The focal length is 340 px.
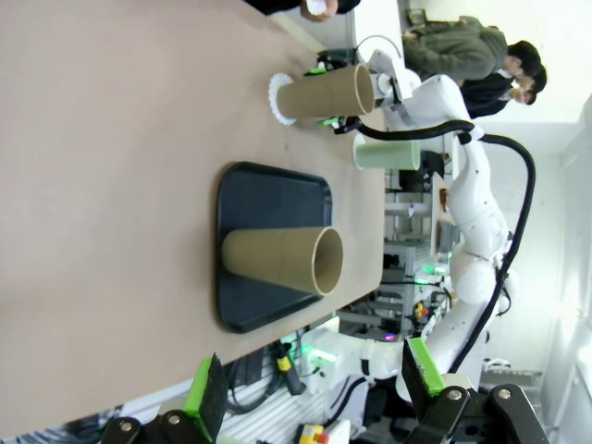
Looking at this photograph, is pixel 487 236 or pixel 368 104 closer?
pixel 368 104

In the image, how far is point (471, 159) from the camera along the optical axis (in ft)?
1.876

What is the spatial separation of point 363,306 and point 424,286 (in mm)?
538

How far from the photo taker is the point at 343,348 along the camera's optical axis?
3.079 ft

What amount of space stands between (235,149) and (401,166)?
486 mm

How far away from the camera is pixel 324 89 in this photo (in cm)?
51.0

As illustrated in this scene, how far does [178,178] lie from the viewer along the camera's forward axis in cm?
40.6

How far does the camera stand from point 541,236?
3.569 m

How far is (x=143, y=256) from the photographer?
366 millimetres

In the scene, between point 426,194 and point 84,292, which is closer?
point 84,292

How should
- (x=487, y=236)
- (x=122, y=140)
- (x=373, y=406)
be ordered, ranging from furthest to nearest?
(x=373, y=406)
(x=487, y=236)
(x=122, y=140)

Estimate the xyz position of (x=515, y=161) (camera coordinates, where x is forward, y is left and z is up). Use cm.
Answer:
(383.2, -296.7, 89.6)

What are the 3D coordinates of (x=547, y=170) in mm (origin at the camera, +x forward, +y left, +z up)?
(3482, -3261, 740)

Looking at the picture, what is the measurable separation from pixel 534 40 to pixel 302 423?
3.959 meters

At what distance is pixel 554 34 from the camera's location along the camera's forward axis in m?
2.360

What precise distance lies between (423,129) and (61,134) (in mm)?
570

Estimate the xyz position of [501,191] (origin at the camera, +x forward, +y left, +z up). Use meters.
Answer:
(3.966, -2.779, 0.482)

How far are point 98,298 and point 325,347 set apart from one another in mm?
765

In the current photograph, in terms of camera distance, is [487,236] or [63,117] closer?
[63,117]

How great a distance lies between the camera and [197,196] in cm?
43.5

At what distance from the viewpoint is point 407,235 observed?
2.590 metres

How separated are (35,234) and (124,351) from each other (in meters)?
0.170

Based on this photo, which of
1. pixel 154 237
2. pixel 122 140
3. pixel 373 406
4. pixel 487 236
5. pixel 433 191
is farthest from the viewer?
pixel 373 406
